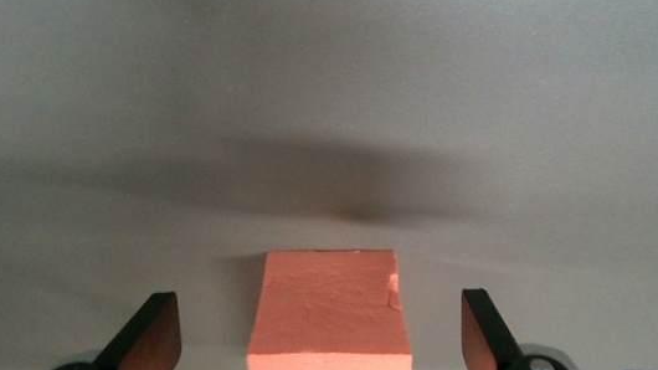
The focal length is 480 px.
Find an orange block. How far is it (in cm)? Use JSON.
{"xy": [329, 350], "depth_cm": 16.8}
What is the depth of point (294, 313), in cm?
18.6
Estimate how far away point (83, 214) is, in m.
0.211
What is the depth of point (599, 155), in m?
0.205
